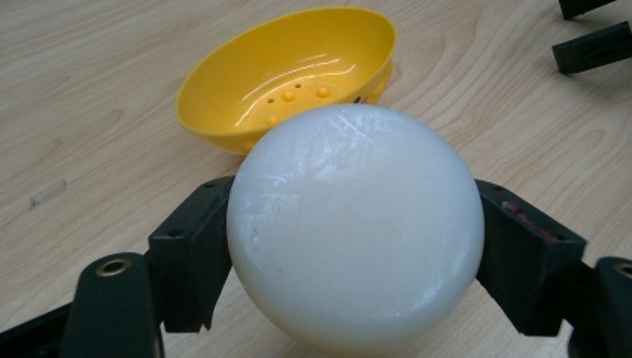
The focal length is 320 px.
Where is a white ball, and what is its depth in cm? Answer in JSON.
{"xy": [356, 212], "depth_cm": 7.4}
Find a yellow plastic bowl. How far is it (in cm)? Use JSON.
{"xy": [306, 63], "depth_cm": 20.2}
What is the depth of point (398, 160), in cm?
7.8
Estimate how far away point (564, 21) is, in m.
0.271
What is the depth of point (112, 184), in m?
0.196
